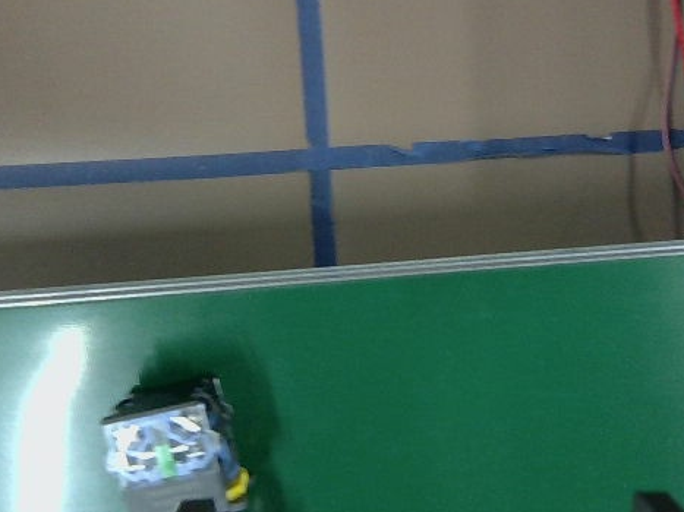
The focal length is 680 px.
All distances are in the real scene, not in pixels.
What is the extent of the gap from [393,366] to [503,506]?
69 millimetres

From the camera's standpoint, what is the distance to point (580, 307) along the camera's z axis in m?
0.243

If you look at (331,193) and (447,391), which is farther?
(331,193)

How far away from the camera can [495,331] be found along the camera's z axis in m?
0.244

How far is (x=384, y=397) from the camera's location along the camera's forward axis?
0.247m

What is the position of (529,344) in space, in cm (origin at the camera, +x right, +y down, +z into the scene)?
(6.8, 3.2, 24.5)

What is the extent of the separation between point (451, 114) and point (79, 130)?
16.1 centimetres

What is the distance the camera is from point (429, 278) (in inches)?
9.48

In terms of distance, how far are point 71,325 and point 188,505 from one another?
12.1cm

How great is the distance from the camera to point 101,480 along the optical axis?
0.818 ft

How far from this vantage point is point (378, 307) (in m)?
0.242

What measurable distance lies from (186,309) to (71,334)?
0.041m

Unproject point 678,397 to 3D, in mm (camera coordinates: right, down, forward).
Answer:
(126, 53, 249)

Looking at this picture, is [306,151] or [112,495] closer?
[112,495]

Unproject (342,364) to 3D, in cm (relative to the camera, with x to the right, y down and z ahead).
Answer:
(0.0, 3.9, 24.5)

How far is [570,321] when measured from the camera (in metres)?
0.244

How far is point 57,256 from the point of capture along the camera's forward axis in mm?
307

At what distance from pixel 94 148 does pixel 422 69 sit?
146 millimetres

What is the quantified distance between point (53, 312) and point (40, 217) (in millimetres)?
80

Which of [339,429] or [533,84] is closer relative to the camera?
[339,429]

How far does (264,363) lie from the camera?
0.244 meters
